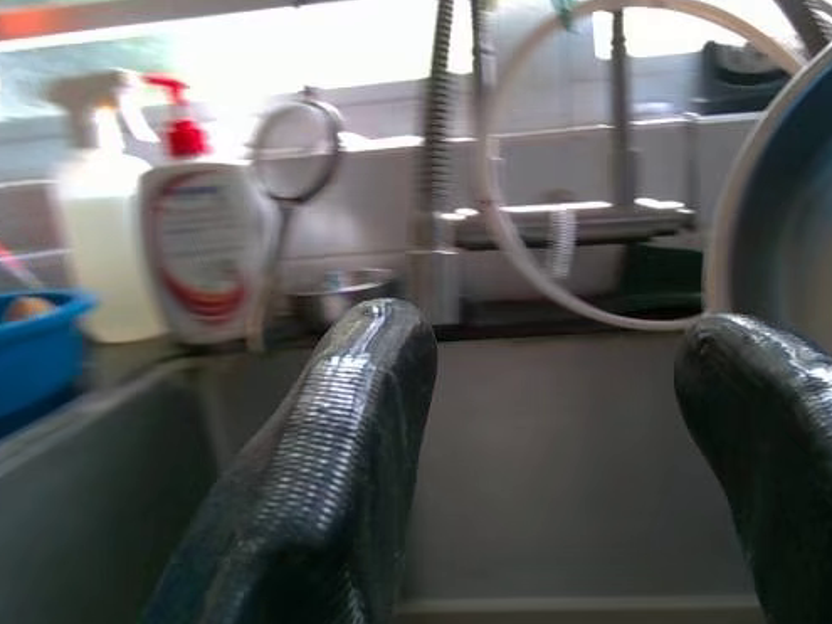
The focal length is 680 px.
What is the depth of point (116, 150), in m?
0.509
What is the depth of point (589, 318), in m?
0.462
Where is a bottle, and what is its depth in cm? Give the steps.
Position in the image: (96, 185)
Opposite edges: (97, 73), (116, 342)
Span in the image = sqrt((116 - 97)^2 + (342 - 73)^2) = 270 px
Physical span: about 20.4 cm
Distance = focal length * physical span / span in the image = 680 * 20.4 / 270 = 51.4 cm
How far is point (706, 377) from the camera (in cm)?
9.4
